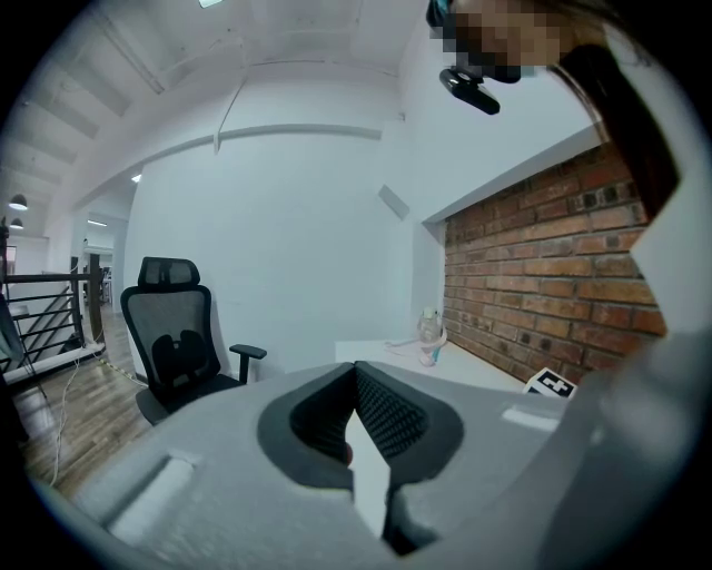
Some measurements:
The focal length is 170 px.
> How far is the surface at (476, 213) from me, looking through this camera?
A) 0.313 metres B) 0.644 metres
B
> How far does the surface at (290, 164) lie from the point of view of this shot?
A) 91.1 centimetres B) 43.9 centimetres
A
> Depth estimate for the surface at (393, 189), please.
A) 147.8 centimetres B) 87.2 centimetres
B
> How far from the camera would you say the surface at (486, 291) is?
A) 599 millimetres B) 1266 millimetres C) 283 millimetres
A
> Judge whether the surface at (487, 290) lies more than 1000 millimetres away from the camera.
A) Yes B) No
B
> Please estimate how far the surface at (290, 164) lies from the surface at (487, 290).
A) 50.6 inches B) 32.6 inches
A
